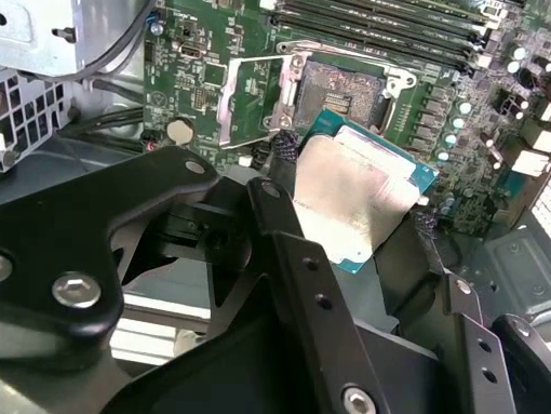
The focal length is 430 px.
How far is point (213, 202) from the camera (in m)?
0.107
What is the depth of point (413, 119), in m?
0.327
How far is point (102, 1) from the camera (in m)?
0.297
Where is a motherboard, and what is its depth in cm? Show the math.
Location: (440, 59)
Edge pixels: (146, 102), (548, 102)
Span in the image = 548 - 146 = 402 px
Physical span ≈ 29.8 cm
Depth = focal length * physical span / span in the image = 430 * 29.8 / 402 = 31.9 cm
